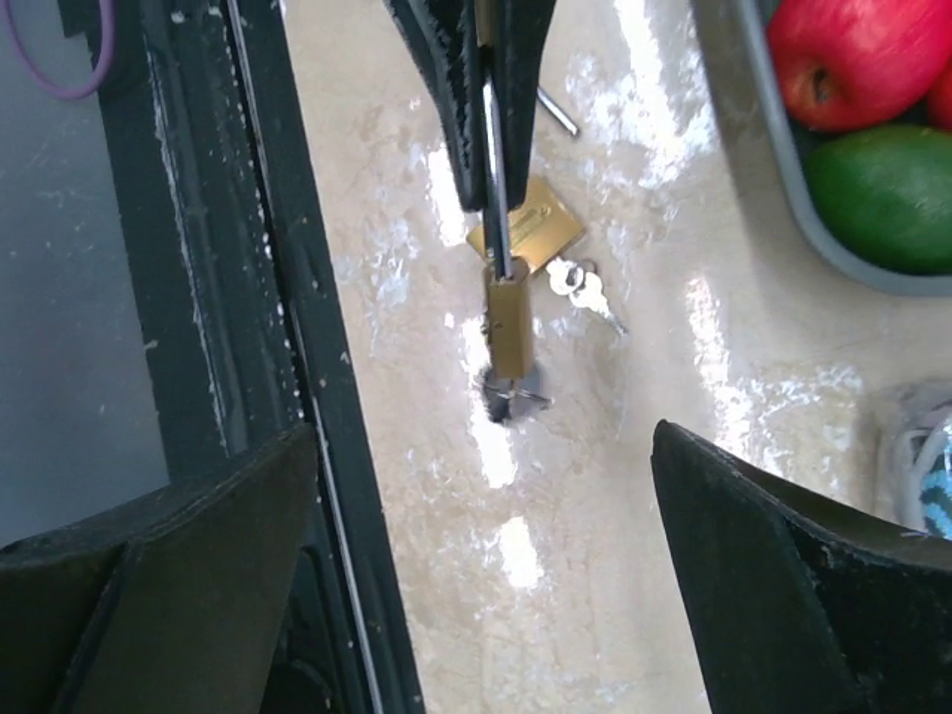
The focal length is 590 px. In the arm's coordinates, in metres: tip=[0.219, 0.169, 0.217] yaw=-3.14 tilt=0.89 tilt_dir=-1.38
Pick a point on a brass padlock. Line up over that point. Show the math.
Brass padlock: pixel (507, 327)
Going straight down, the gripper lands at: (564, 392)
Error right in the picture ≈ 0.007 m (measured parallel to the ground, though from here the point appears left of the landing spot)
Error up in the picture ≈ 0.028 m
Picture right, in the arm's axes = (cos(yaw), sin(yaw)) = (cos(-3.14), sin(-3.14)) = (-1.000, -0.002)
Picture up, in the arm's axes = (-sin(yaw), cos(yaw)) = (0.002, -1.000)
Move = error right · picture right + error up · picture up = 0.007 · (-1.000, -0.002) + 0.028 · (0.002, -1.000) = (-0.007, -0.028) m
New position = tip + move = (0.219, 0.169) + (-0.007, -0.028) = (0.212, 0.141) m
Length of the move = √((-0.007)² + (-0.028)²) = 0.029 m
Lined up to begin with (within 0.02 m)? 0.029 ≥ 0.02, so no
